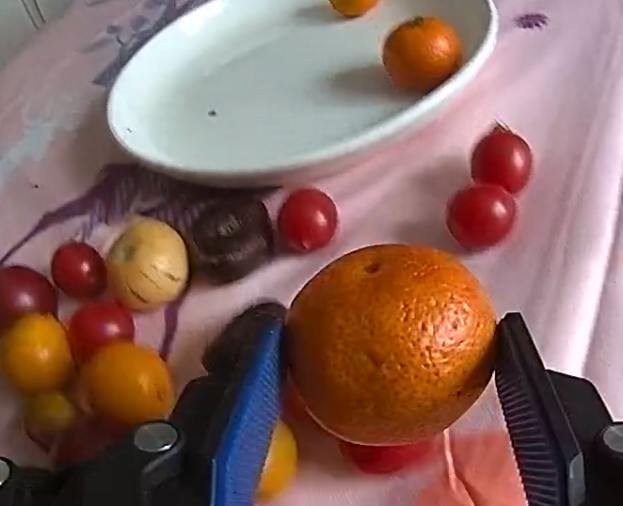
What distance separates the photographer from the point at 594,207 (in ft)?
0.789

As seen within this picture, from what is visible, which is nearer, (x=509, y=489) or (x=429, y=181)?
(x=509, y=489)

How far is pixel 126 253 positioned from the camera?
0.866 ft

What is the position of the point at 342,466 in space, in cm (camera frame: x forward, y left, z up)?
(19.8, -0.9, -7.7)

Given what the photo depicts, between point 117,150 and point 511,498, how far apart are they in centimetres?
33.2

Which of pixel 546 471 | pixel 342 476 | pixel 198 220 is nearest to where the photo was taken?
pixel 546 471

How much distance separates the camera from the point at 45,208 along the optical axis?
36.5cm

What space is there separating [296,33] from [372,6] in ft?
0.201

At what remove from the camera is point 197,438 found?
82 millimetres

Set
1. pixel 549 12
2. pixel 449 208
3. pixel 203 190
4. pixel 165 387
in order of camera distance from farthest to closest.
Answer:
pixel 549 12
pixel 203 190
pixel 449 208
pixel 165 387

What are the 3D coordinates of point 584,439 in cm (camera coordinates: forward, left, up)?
(7.4, -3.8, -2.8)

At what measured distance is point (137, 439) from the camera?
80mm

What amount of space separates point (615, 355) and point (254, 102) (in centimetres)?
26.8

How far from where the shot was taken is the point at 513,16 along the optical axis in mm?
375

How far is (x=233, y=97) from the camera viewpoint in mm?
377

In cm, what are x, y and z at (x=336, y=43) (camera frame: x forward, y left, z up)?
(39.3, -1.6, 14.8)

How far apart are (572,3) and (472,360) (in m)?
0.366

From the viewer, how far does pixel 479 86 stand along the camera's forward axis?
325mm

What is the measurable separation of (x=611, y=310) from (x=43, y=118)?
1.479 feet

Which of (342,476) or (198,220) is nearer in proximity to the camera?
(342,476)

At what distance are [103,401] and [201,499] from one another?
0.534 feet

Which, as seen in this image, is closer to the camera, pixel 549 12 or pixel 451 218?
pixel 451 218

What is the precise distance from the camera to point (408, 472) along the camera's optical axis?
0.189 meters
